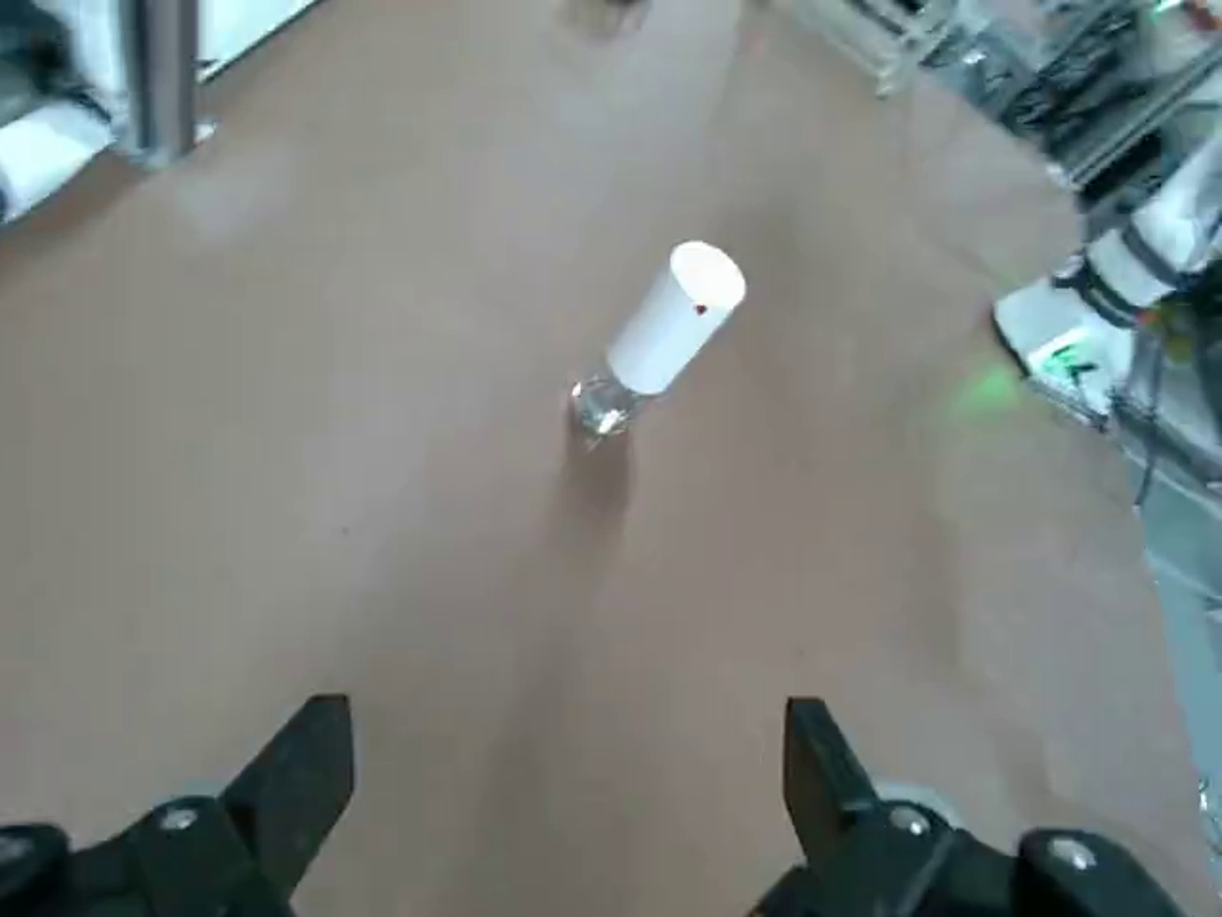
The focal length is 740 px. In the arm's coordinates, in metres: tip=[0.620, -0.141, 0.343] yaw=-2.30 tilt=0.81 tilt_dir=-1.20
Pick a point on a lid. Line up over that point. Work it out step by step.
Lid: at (676, 319)
Going straight down, the gripper lands at: (347, 855)
Error right in the picture ~ 0.139 m
Error up in the picture ~ 0.332 m
Picture right, in the arm's axes = (cos(yaw), sin(yaw)) = (cos(-2.30), sin(-2.30)) = (-0.666, -0.746)
Picture up, in the arm's axes = (-sin(yaw), cos(yaw)) = (0.746, -0.666)
Move = error right * picture right + error up * picture up = 0.139 * (-0.666, -0.746) + 0.332 * (0.746, -0.666) = (0.155, -0.325) m
Target = tip + move = (0.620, -0.141) + (0.155, -0.325) = (0.775, -0.466) m
Length of the move = sqrt(0.155**2 + (-0.325)**2) = 0.360 m
Lined up to begin with (within 0.02 m)? 0.360 >= 0.02, so no
